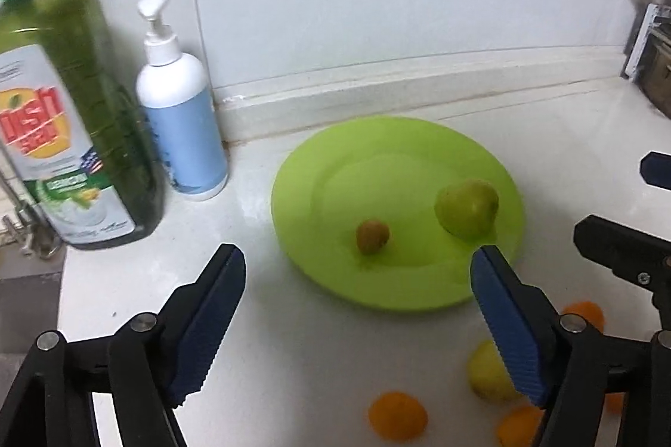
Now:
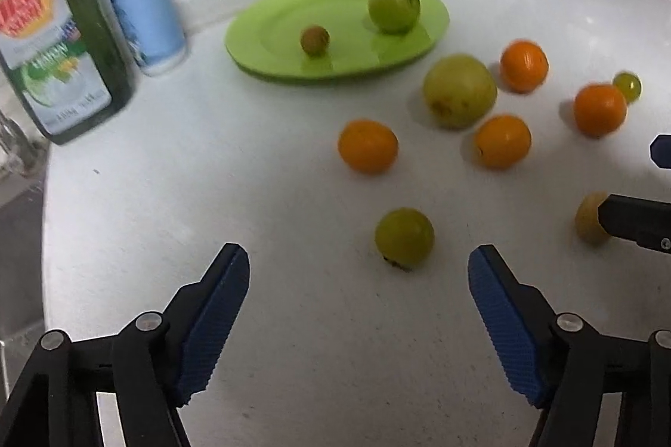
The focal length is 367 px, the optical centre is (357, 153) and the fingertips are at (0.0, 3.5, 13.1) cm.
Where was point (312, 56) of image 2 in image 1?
[366, 254]
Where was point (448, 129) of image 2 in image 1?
[484, 406]
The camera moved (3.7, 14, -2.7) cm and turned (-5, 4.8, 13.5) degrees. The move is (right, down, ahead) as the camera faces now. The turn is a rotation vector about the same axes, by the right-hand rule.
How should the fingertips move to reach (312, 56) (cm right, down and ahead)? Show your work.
Match in image 1: (366, 254)
Lens distortion: small
Corrected for the turn = (366, 254) rotated by (5, -4.8, -13.5) degrees = (355, 219)
Disparity in y = 219 - 56 = 163 px
Pixels from centre = 219 - 153 = 66 px
Depth = (focal length × move down - pixels from centre × move ahead) / disparity = (367 × 14 - 66 × (-2.7)) / 163 = (5138 - (-178.2)) / 163 = 5316.2 / 163 = 32.6 cm
Right of the camera ≈ -4.2 cm
Down from the camera ≈ -8.9 cm
Offset = (right, down, depth) - fingertips = (-4.2, -8.9, 32.6) - (0.0, 3.5, 13.1) = (-4.2, -12.4, 19.5) cm
If I closed now, would that point be between the fingertips? no
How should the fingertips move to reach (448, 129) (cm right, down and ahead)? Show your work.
Match in image 1: (484, 406)
Lens distortion: too large to triangulate
Depth by eye ≈ 25.0 cm
Right of the camera ≈ 6.4 cm
Down from the camera ≈ -1.7 cm
Offset = (right, down, depth) - fingertips = (6.4, -1.7, 25.0) - (0.0, 3.5, 13.1) = (6.4, -5.2, 11.9) cm
If I closed now, would that point be between the fingertips? no
